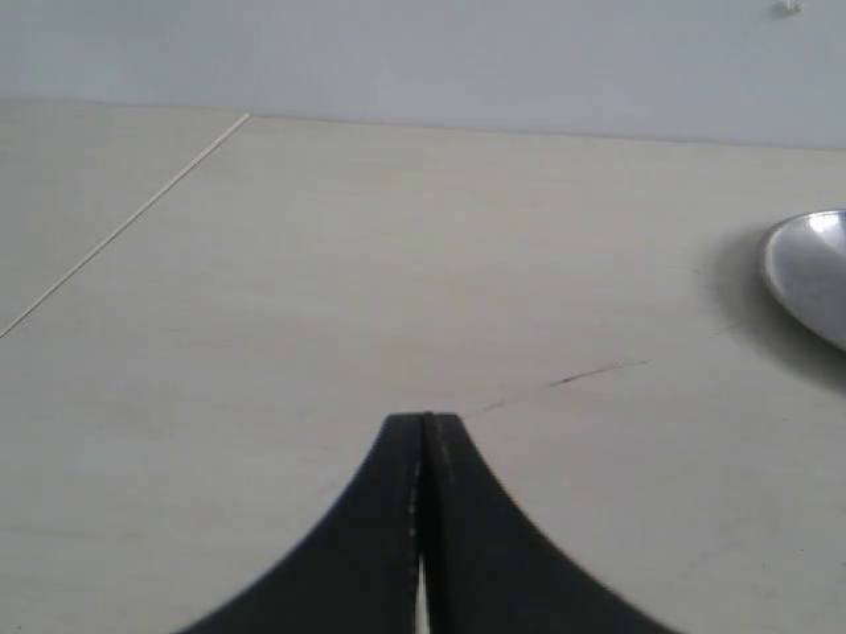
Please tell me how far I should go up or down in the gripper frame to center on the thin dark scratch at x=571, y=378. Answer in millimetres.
down by 112 mm
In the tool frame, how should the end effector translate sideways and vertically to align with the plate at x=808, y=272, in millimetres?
right by 263 mm and down by 76 mm
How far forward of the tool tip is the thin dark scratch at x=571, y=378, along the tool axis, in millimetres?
238 mm
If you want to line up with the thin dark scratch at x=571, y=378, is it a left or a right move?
right
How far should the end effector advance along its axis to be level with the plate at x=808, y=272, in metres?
0.324 m
